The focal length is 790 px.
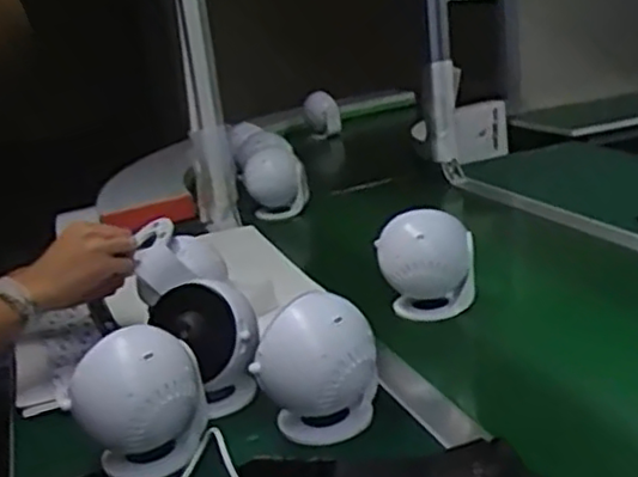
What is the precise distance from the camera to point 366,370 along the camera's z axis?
686 millimetres

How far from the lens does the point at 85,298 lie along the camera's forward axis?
0.96 metres

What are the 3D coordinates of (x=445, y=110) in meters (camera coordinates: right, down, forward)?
(0.243, -0.245, 1.521)

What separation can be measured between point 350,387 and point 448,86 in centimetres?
96.9

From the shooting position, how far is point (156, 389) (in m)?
0.65

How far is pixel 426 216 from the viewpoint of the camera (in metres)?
0.91

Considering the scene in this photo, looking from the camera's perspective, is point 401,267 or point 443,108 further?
point 443,108

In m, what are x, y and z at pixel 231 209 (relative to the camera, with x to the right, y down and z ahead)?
(-0.150, -0.049, 1.371)

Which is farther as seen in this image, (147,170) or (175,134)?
(175,134)

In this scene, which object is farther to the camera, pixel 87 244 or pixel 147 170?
pixel 147 170

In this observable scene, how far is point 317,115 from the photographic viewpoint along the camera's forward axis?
7.303 feet

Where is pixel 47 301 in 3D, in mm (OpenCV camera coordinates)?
(-326, 76, 960)

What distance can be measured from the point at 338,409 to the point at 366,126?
1.96 metres

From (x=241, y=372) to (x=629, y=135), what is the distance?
1660 millimetres

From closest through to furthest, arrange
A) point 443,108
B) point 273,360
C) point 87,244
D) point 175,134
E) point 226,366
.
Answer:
point 273,360 < point 226,366 < point 87,244 < point 443,108 < point 175,134

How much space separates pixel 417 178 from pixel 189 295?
0.95 m

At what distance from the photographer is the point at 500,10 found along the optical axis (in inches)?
90.98

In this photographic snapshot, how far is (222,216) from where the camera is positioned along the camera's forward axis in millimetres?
1379

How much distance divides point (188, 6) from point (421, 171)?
1.971 ft

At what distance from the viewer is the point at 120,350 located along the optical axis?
2.165ft

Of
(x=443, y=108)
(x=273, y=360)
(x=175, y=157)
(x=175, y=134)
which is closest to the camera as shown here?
(x=273, y=360)

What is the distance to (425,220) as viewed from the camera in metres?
0.91

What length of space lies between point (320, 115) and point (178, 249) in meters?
1.33
